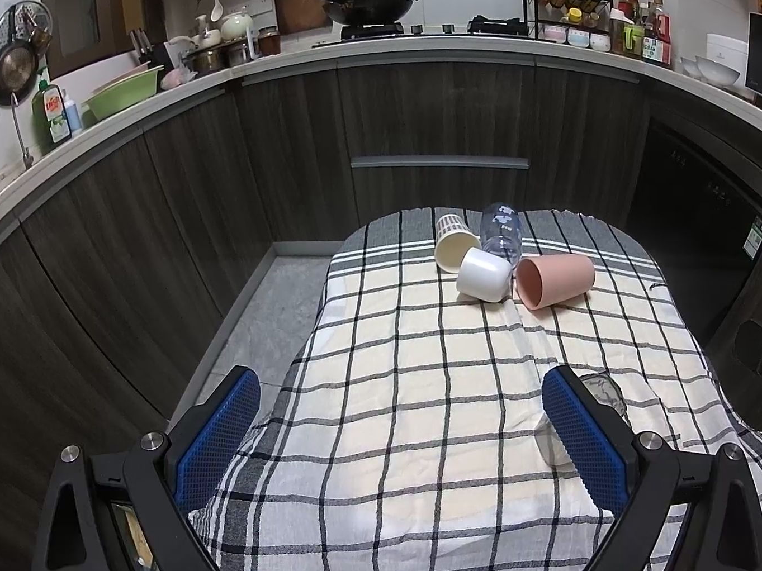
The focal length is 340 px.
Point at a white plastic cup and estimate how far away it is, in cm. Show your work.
Position in the image: (483, 276)
Endpoints: (460, 267), (510, 284)
Span in the image = sqrt((510 - 460)^2 + (284 - 267)^2) = 53 px
Actual span ≈ 7.4 cm
Distance from the camera = focal length * actual span / span in the image = 340 * 7.4 / 53 = 47.5 cm
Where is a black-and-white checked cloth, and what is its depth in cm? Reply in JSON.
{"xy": [397, 486], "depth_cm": 29.4}
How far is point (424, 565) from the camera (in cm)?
22.8
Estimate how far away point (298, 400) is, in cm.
36.8
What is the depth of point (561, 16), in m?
1.060
